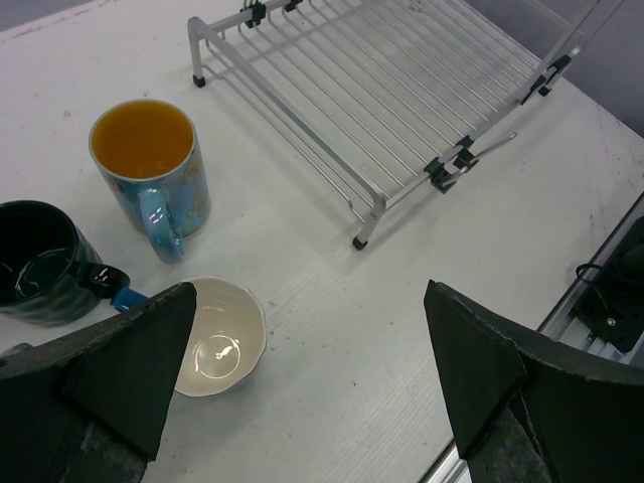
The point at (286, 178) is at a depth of 0.460 m.
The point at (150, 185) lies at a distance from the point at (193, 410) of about 0.197 m.
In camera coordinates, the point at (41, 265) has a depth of 0.364 m.
